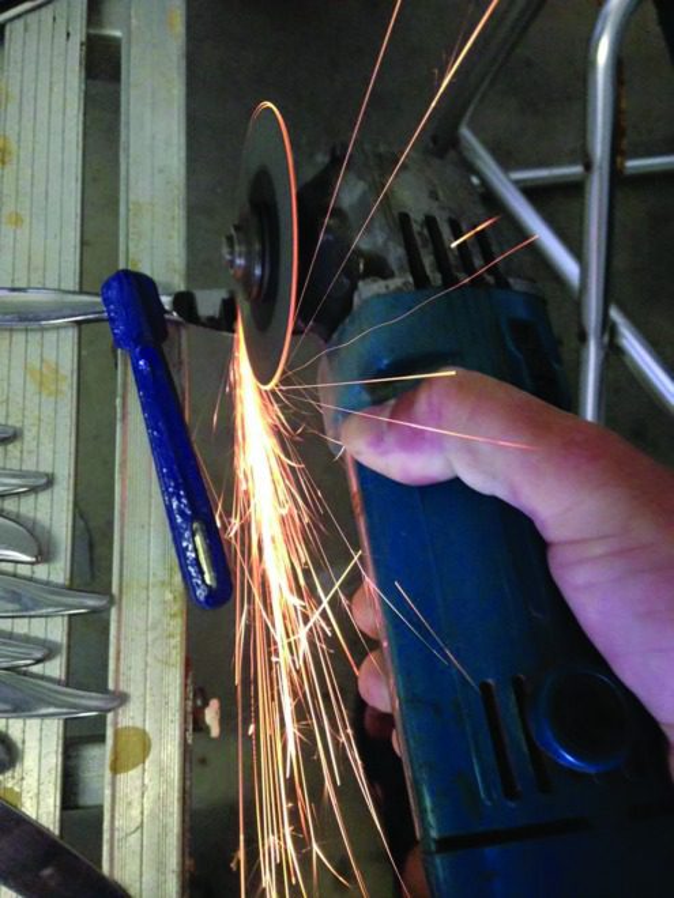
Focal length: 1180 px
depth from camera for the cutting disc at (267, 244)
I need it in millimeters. About 469 mm.
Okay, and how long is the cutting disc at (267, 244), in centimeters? 11.4 cm end to end.
